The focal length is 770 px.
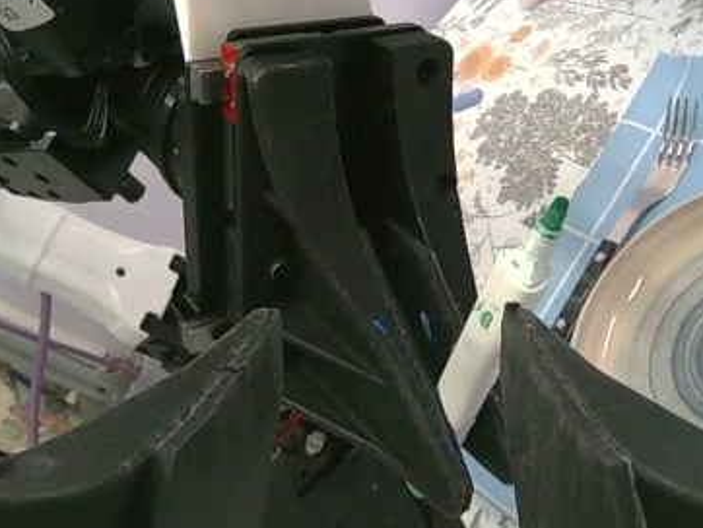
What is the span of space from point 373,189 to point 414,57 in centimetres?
4.0

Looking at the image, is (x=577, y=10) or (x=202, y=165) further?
(x=577, y=10)

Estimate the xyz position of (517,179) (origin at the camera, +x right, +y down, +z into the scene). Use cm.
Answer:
(12.5, -6.3, 56.4)

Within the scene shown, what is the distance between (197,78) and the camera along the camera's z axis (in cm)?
19.2

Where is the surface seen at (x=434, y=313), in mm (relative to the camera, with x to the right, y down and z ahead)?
(23, 13, 209)

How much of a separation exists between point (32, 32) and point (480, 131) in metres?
0.447

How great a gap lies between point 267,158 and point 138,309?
0.371 meters

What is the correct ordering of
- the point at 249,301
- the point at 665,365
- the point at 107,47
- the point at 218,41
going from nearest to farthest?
the point at 218,41, the point at 249,301, the point at 107,47, the point at 665,365

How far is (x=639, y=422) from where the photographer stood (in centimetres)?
8.8

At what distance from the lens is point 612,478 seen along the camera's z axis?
0.072 metres

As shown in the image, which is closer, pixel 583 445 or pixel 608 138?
pixel 583 445

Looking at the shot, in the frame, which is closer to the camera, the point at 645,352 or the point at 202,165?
the point at 202,165

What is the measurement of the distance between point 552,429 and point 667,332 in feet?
1.057

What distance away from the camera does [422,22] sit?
831 mm

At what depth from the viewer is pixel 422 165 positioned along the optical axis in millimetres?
209

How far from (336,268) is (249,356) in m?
0.079

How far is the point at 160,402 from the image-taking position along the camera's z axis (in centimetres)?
9.8

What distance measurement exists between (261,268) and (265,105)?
51mm

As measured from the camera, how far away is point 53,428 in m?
0.904

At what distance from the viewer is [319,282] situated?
0.208 m

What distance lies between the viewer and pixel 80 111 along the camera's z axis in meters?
0.288

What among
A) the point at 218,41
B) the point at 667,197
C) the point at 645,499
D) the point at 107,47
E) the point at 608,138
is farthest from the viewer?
the point at 608,138

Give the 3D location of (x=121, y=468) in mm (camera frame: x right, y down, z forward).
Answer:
(-22, 19, 74)
